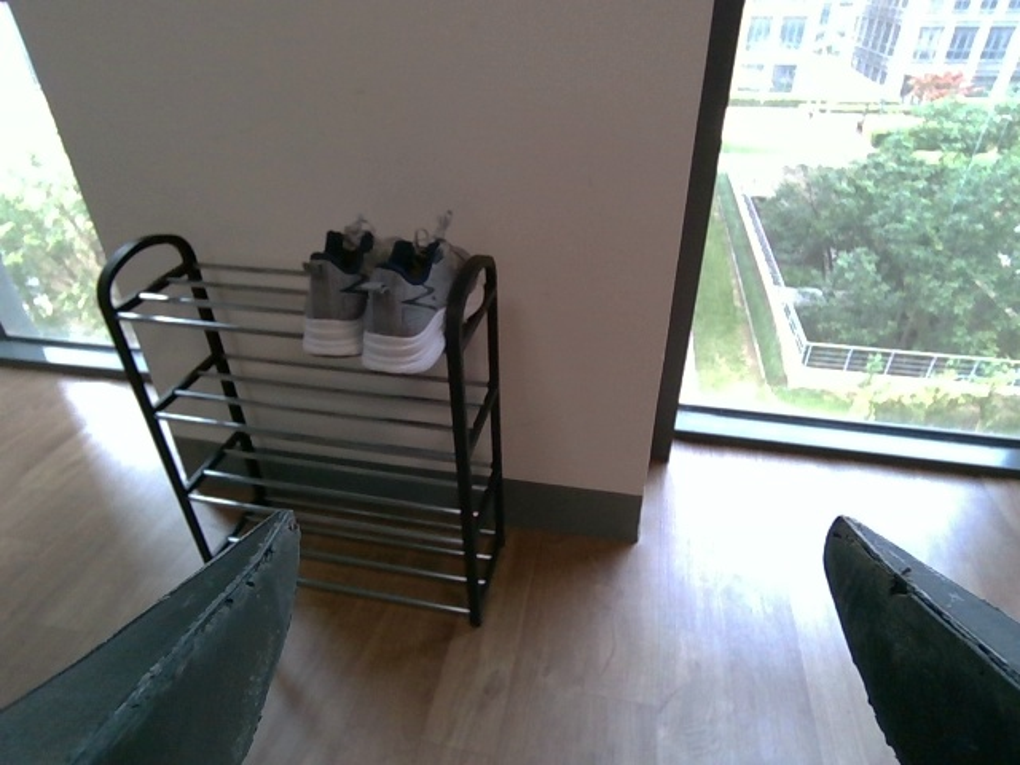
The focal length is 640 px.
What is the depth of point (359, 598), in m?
1.02
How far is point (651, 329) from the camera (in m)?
0.85
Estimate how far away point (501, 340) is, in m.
0.89
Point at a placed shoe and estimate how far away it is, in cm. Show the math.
Position in the image: (338, 270)
Opposite edges: (338, 356), (340, 233)
Size in pixels = sqrt((340 - 338)^2 + (356 - 233)^2) = 123 px
Real size ≈ 13.3 cm
Depth = focal length * real size / size in pixels = 640 * 13.3 / 123 = 69.2 cm
